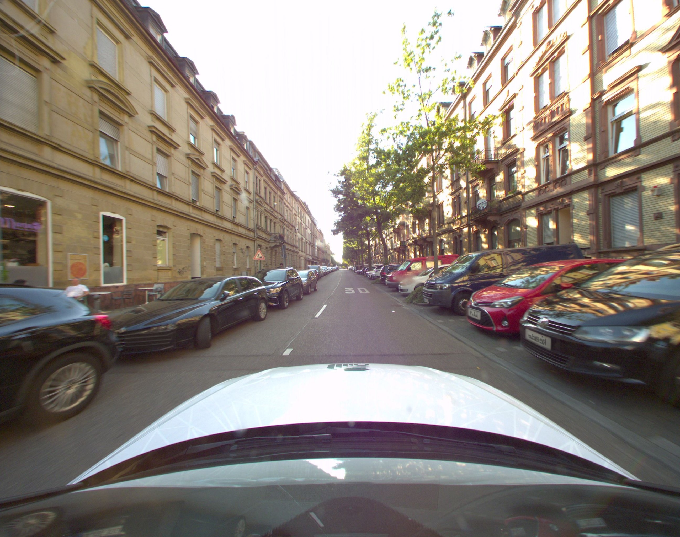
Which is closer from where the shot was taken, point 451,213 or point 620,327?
point 620,327

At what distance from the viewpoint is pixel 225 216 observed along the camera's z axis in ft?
65.4

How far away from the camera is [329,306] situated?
34.1ft

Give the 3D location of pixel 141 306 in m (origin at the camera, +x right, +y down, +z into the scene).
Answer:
(-4.03, 0.78, 5.05)

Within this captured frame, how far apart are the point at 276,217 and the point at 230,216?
13.4 m

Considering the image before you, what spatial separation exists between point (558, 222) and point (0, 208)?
1837cm

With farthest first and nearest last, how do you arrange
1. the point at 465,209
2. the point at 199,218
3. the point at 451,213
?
the point at 451,213 → the point at 465,209 → the point at 199,218

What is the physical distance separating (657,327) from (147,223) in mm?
15763

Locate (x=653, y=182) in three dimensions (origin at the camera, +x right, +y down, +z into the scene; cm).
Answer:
(1079, -292, 889)

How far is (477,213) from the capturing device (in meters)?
19.3

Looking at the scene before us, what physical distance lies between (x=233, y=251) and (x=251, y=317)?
15.8 metres

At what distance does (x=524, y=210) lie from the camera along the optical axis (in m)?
15.0

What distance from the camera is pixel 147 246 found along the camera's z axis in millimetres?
11900

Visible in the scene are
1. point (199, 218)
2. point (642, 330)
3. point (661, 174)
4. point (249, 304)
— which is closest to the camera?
point (642, 330)

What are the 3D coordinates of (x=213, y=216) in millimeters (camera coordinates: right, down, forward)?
(-9293, -3545, 17992)

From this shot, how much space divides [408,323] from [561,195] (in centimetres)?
1140

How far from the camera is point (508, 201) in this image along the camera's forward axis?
655 inches

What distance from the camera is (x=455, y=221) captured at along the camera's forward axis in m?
24.2

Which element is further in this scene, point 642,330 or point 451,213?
point 451,213

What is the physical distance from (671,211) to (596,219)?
2.42 meters

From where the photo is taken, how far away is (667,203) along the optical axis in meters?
8.49

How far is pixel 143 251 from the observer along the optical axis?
38.3 ft

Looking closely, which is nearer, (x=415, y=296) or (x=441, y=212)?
(x=415, y=296)
